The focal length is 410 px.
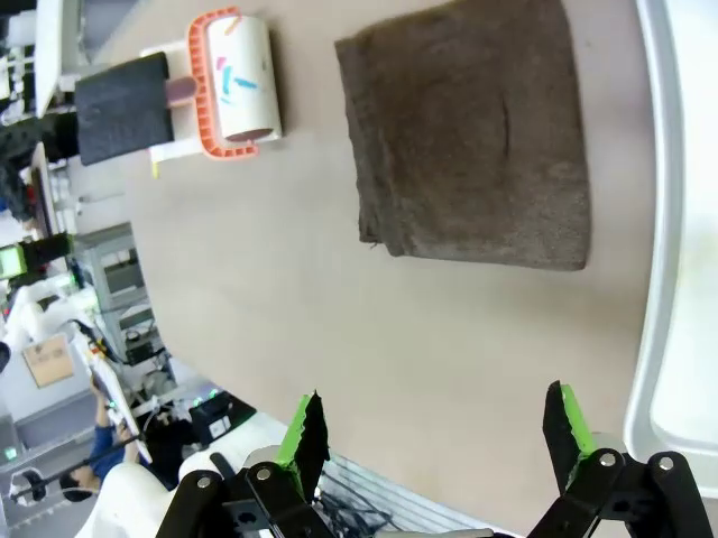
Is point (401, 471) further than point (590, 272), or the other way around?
point (401, 471)

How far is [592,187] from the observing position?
194mm

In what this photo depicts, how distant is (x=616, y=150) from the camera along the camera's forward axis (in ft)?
0.585

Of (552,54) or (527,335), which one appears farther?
(527,335)

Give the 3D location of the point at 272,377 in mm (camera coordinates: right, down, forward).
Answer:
(-99, 117, 487)

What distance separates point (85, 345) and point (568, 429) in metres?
2.717

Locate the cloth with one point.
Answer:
[477, 135]

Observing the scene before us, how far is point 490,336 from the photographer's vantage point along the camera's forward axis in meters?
0.269

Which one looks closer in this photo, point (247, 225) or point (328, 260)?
point (328, 260)

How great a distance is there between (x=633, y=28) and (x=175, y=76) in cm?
32.8

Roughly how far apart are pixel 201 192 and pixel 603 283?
0.431 metres

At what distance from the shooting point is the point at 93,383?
228.7 centimetres

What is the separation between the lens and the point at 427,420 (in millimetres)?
334

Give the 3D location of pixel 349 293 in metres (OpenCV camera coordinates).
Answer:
(-0.003, 0.010, 0.349)

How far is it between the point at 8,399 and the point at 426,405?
5.569 metres

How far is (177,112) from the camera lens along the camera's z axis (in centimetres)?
30.0

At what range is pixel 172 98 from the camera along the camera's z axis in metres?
0.283

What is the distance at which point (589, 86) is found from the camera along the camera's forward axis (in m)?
0.176
